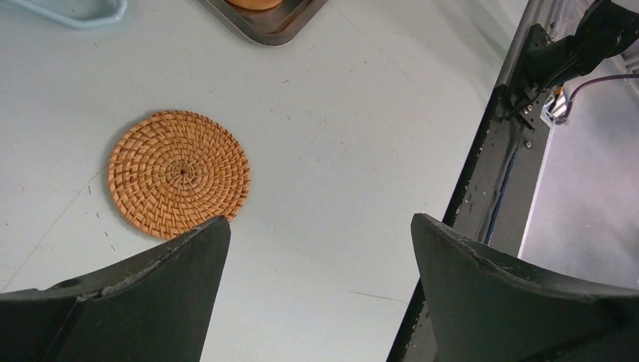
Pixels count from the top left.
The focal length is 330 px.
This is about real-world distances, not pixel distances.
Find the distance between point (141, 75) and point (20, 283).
0.173 m
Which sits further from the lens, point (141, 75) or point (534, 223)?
point (534, 223)
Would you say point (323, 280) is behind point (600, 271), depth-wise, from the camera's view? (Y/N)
N
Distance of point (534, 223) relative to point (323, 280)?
0.344 m
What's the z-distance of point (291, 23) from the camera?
0.335 m
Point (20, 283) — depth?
0.212 m
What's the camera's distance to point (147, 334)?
0.082 m
